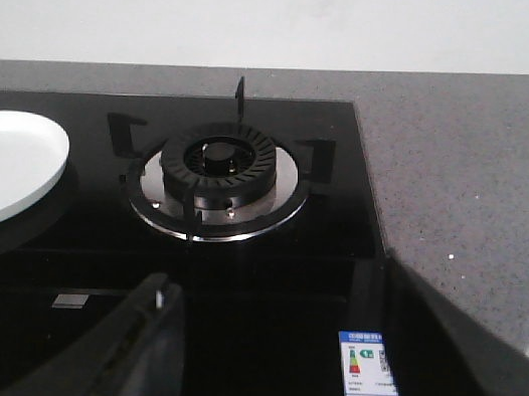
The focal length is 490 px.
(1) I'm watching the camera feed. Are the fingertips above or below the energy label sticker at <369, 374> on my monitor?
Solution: Above
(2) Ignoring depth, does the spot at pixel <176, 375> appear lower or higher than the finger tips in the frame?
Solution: Lower
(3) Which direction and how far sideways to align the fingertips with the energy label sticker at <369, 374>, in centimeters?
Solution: 6.0 cm to the right
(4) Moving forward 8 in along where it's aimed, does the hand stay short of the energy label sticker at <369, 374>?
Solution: No
